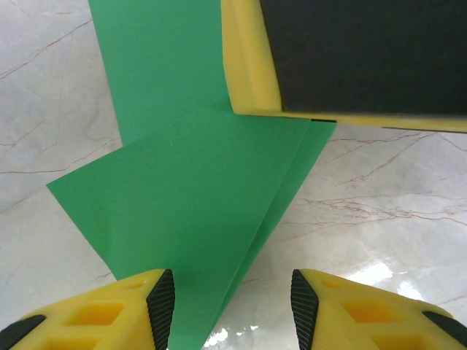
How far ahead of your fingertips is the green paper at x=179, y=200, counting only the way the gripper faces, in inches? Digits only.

1.1

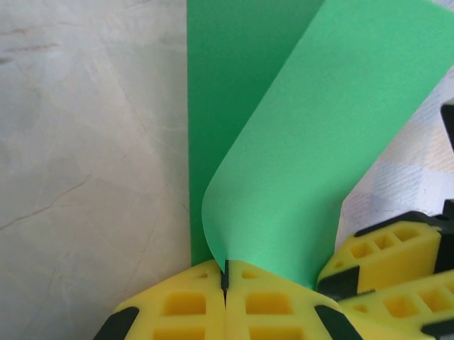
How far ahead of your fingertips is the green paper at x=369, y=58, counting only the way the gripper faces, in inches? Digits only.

1.9

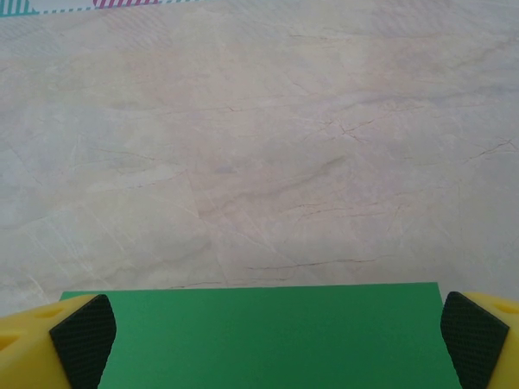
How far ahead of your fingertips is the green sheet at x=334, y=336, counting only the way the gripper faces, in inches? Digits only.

1.5

